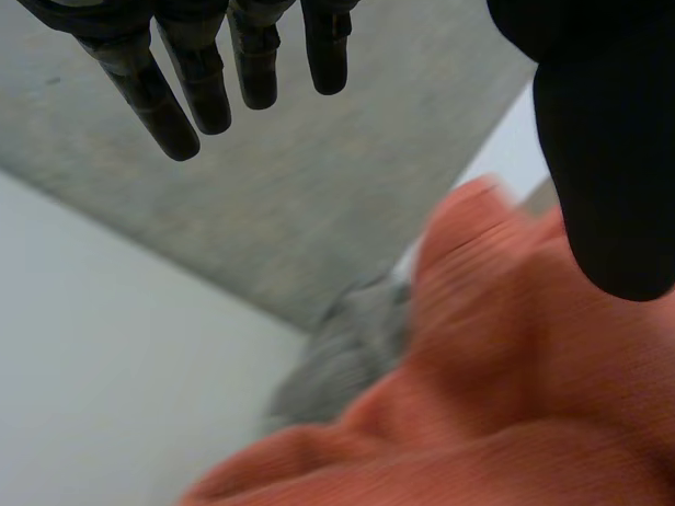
nearer the camera, the spot at (285, 30) or the spot at (83, 439)	spot at (83, 439)
depth to the spot at (539, 277) (inches)	9.3
the spot at (109, 312) z distance from camera (inches)	17.7
the spot at (21, 255) depth (from camera) (inches)	17.2
estimated depth of the spot at (374, 322) (inches)	16.5
